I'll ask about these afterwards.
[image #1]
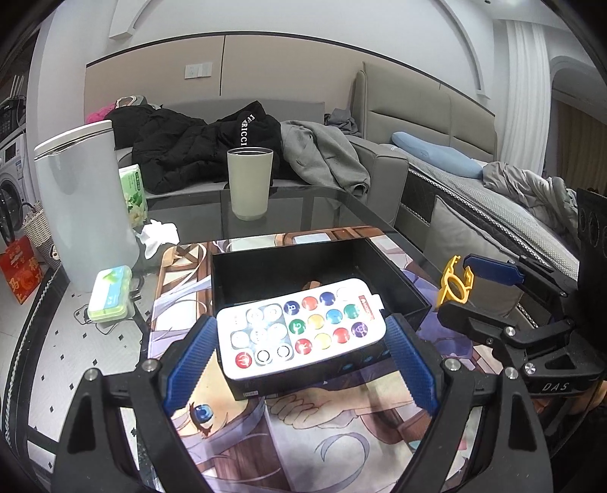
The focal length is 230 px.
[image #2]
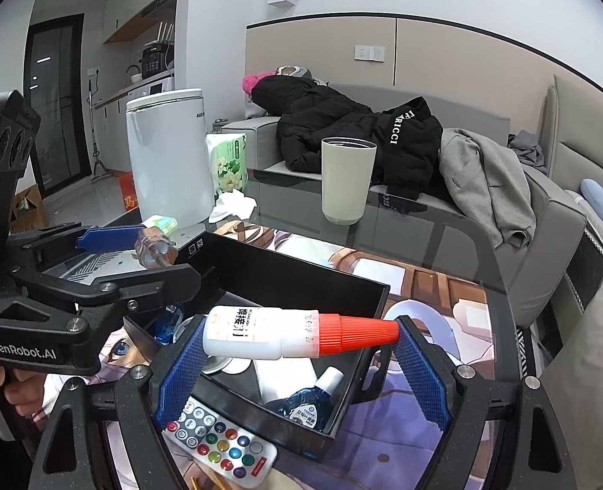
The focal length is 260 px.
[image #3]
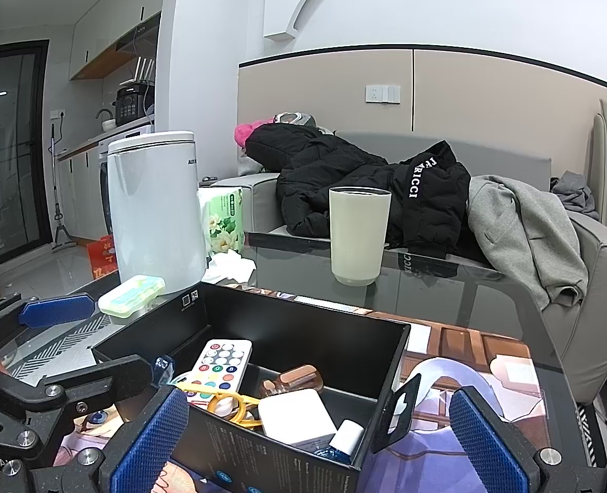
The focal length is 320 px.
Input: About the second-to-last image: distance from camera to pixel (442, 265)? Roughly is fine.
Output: 330 millimeters
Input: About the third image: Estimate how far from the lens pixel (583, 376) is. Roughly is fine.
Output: 580 millimeters
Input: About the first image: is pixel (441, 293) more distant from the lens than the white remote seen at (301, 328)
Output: yes
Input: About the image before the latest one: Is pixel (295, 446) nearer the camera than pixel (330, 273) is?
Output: yes
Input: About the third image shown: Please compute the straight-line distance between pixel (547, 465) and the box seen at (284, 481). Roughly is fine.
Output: 111 millimeters
